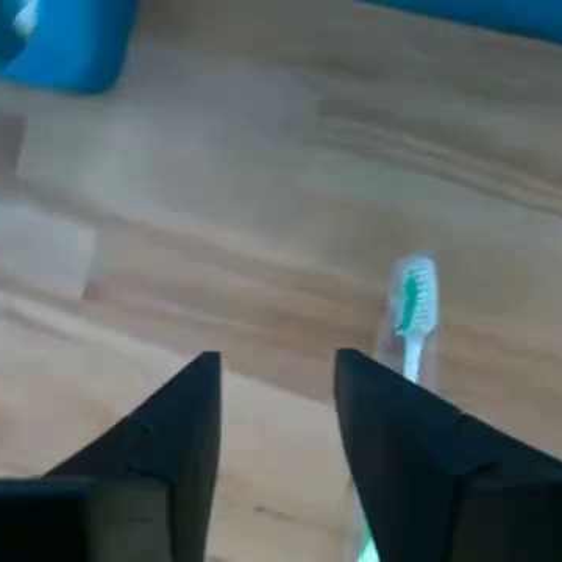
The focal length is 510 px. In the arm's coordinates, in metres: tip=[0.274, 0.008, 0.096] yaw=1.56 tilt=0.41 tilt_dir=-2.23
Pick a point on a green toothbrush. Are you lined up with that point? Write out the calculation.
Green toothbrush: pixel (411, 314)
Going straight down, the gripper lands at: (347, 298)
Gap right in the image ≈ 0.025 m
Gap up in the image ≈ -0.006 m
Image right, in the arm's axes = (cos(yaw), sin(yaw)) = (cos(1.56), sin(1.56)) = (0.011, 1.000)
Image up, in the arm's axes = (-sin(yaw), cos(yaw)) = (-1.000, 0.011)
Move = gap right × image right + gap up × image up = 0.025 × (0.011, 1.000) + (-0.006) × (-1.000, 0.011) = (0.006, 0.025) m
Target = tip + move = (0.274, 0.008) + (0.006, 0.025) = (0.280, 0.033) m
Length of the move = √(0.006² + 0.025²) = 0.026 m
Lined up (within 0.02 m)? 0.026 ≥ 0.02, so no
